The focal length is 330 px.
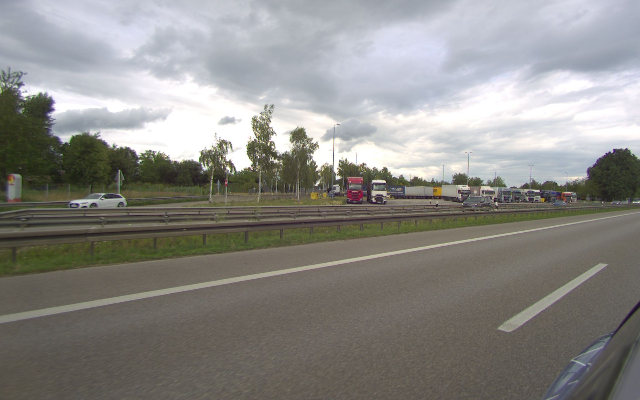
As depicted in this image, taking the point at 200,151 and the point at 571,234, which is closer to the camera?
the point at 571,234

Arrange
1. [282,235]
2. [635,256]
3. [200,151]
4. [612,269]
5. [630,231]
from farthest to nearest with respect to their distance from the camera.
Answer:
[200,151] → [630,231] → [282,235] → [635,256] → [612,269]

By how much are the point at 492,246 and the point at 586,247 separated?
9.65 feet

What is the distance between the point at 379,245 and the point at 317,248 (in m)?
2.05

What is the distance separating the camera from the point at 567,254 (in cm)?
879

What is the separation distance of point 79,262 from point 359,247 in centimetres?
677

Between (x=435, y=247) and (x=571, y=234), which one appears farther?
(x=571, y=234)

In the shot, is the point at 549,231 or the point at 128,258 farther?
the point at 549,231

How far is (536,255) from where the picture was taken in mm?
8738

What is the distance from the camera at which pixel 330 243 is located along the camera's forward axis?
34.9ft

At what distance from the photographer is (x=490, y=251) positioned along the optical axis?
357 inches

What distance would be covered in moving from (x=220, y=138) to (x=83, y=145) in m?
18.0

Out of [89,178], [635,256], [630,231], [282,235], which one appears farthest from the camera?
[89,178]

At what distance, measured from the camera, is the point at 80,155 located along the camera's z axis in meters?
38.1

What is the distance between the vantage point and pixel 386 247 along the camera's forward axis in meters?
9.75

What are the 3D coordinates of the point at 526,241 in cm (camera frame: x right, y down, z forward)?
(729, 150, 1146)

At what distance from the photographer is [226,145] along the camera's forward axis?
115 ft

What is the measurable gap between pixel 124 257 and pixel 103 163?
38577 mm

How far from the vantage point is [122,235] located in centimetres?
777

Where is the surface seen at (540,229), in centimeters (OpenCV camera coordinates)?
(1076, 154, 1587)

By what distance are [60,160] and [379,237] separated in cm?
4113

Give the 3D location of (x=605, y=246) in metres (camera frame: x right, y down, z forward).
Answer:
(9.02, 1.52, 10.29)

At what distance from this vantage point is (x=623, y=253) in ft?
29.3
